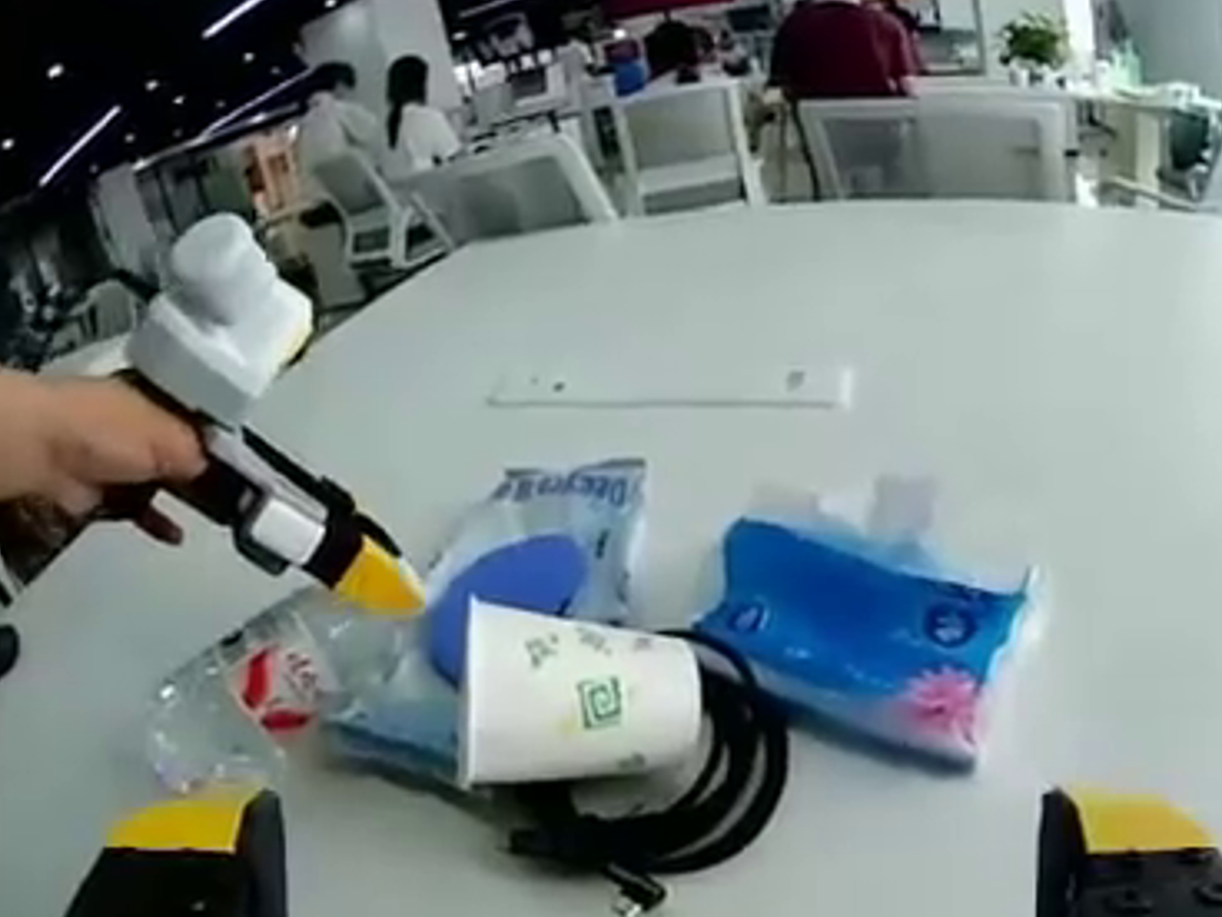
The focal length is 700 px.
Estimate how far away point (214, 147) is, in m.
4.545
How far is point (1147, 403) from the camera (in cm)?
43.7
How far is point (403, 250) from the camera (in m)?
3.159
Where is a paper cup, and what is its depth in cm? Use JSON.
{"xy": [566, 699], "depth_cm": 24.3}
